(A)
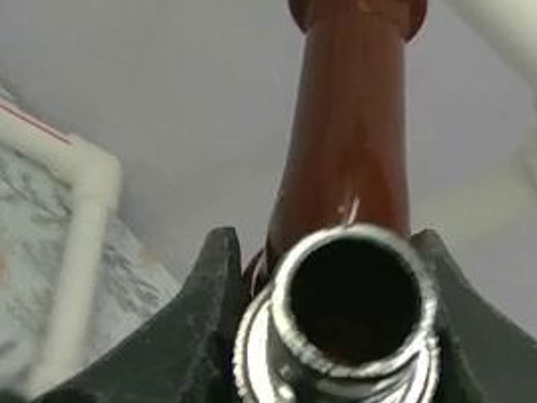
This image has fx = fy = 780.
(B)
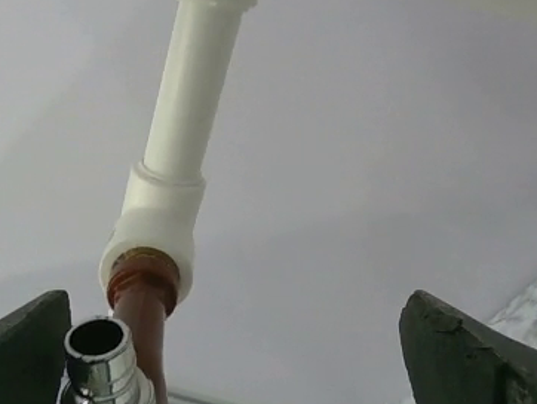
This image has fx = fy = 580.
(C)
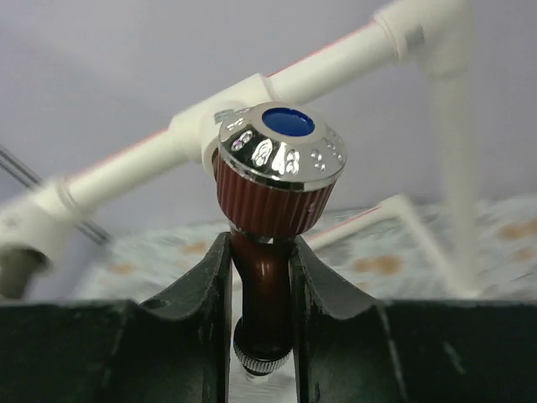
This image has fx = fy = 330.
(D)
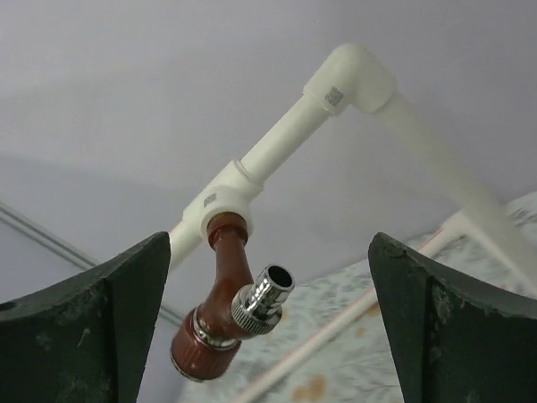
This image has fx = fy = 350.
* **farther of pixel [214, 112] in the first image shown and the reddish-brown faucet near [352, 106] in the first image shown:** pixel [214, 112] in the first image shown
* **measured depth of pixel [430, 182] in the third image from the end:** 582 mm
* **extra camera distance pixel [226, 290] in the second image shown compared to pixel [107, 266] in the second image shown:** 542 mm
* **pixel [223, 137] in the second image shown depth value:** 587 mm
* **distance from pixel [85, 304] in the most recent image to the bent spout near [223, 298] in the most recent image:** 101 mm
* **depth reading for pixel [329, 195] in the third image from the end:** 619 mm
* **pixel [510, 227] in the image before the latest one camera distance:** 472 mm
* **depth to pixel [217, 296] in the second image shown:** 783 mm
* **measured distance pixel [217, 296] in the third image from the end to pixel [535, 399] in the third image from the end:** 714 mm
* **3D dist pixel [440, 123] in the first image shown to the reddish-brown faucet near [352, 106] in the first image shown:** 383 mm
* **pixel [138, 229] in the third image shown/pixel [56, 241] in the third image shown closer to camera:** pixel [56, 241] in the third image shown
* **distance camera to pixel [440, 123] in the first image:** 499 mm
